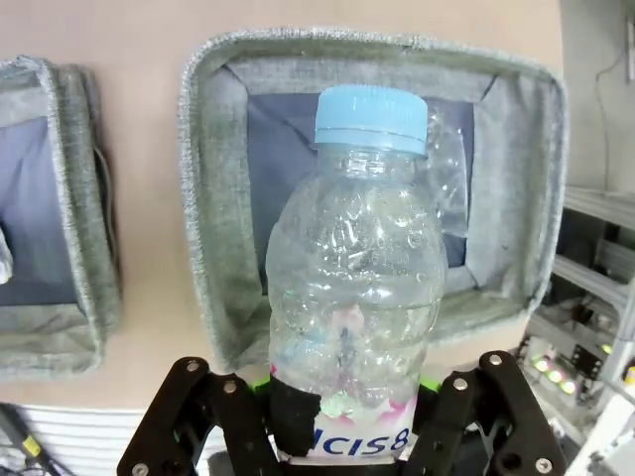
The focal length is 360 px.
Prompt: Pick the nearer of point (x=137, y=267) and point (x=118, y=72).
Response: point (x=118, y=72)

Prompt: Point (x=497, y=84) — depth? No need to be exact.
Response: ~28 cm

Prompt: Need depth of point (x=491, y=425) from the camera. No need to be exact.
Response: ~9 cm

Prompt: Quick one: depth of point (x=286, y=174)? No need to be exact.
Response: ~27 cm

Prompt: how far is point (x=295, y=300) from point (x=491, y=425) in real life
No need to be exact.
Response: ~7 cm

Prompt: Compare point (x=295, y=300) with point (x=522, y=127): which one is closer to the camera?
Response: point (x=295, y=300)

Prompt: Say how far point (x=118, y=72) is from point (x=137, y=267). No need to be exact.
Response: ~16 cm

